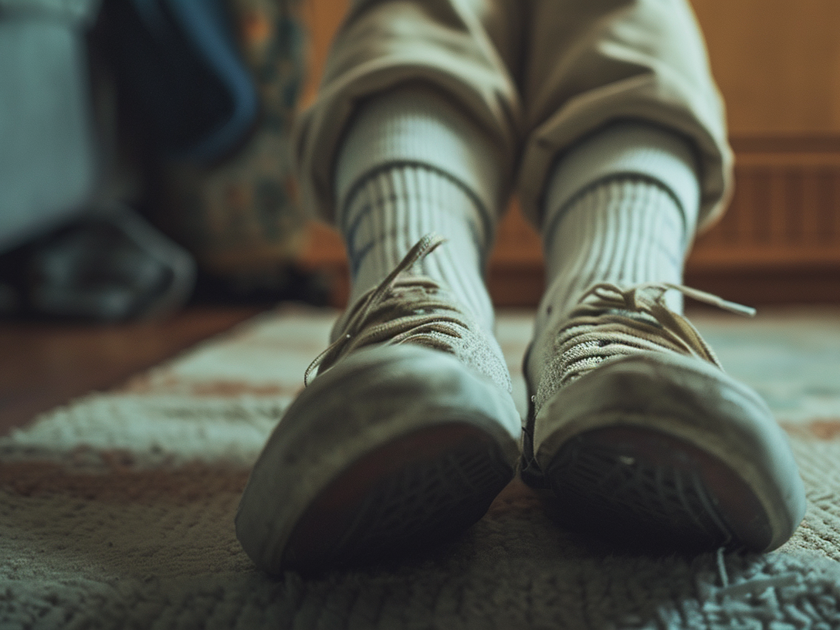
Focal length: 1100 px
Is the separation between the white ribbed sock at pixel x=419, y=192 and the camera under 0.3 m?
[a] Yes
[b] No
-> [b] No
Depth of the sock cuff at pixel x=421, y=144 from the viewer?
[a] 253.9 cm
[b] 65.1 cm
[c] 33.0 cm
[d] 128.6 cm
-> [b] 65.1 cm
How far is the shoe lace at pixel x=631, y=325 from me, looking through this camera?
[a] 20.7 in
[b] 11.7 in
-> [a] 20.7 in
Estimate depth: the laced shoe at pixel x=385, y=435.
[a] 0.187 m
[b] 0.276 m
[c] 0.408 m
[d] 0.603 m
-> [c] 0.408 m
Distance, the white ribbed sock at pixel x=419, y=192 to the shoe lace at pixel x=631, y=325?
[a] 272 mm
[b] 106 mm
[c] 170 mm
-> [c] 170 mm
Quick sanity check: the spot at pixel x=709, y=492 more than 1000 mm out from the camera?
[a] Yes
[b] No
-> [b] No
